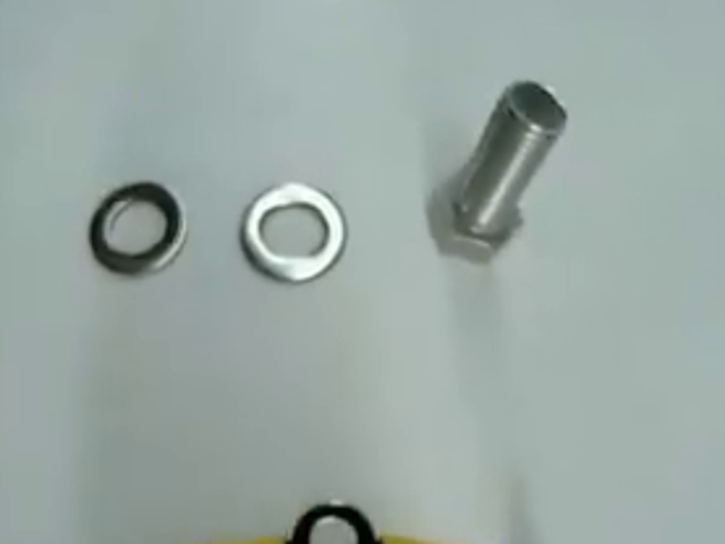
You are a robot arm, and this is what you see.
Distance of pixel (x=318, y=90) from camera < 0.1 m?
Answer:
no
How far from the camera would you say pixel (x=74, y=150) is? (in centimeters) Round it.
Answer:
19 cm
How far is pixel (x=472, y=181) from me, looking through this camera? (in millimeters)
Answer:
166 mm
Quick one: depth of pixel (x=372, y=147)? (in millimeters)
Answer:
204 mm
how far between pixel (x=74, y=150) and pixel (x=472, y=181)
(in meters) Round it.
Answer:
0.15 m
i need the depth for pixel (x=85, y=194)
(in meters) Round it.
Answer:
0.18 m
